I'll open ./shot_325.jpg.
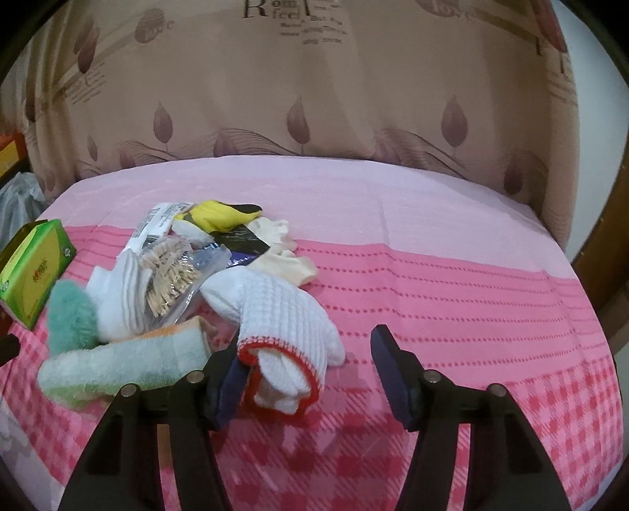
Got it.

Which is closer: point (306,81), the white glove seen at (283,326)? Point (306,81) and the white glove seen at (283,326) differ in depth, and the closer of them is the white glove seen at (283,326).
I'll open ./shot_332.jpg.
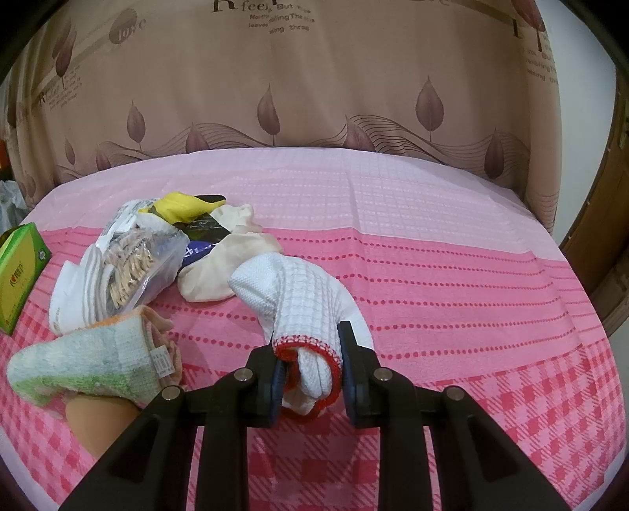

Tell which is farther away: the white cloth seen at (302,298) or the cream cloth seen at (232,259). Comparing the cream cloth seen at (232,259) and the white cloth seen at (302,298), the more distant object is the cream cloth.
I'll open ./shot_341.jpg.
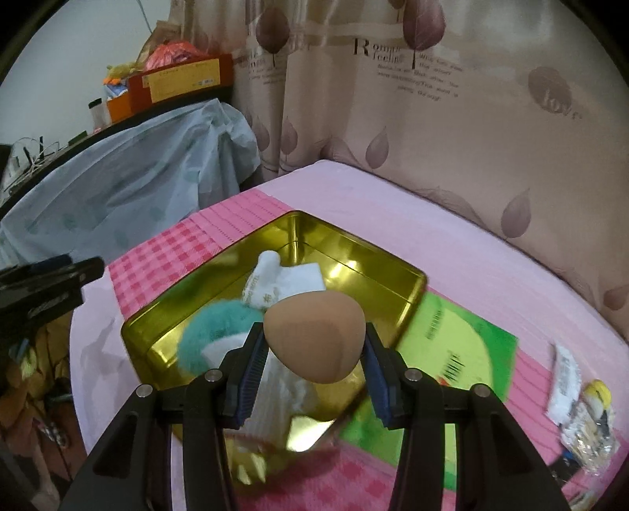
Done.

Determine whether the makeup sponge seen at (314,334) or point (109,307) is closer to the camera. Of the makeup sponge seen at (314,334) and point (109,307), nearest the camera position is the makeup sponge seen at (314,334).
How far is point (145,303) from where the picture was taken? Point (145,303) lies at roughly 26.9 cm from the camera.
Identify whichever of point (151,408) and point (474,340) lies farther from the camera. From the camera's viewpoint, the farther of point (151,408) and point (474,340) is point (474,340).
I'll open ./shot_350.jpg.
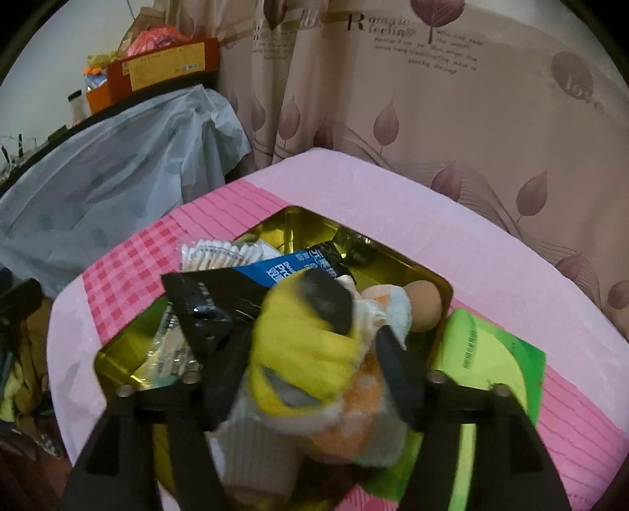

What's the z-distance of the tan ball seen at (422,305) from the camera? In camera coordinates, the tan ball seen at (422,305) has a depth of 15.9 cm.
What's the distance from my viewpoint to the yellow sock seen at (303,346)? The yellow sock seen at (303,346) lies at roughly 8.7 cm from the camera.
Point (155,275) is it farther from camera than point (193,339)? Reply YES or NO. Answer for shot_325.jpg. YES
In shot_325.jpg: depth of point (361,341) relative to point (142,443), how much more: Along the optical axis, point (361,341) is offset behind point (142,443) by 11.1 cm.
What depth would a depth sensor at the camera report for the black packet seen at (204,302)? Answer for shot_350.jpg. The depth at the black packet seen at (204,302) is 11.7 cm.
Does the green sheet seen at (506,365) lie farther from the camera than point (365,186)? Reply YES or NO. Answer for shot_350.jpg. NO
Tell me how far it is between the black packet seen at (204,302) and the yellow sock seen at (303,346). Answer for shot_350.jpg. The distance of the black packet seen at (204,302) from the yellow sock seen at (303,346) is about 6.2 cm.
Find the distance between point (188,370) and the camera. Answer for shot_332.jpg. From the lens, point (188,370) is about 12.6 cm away.
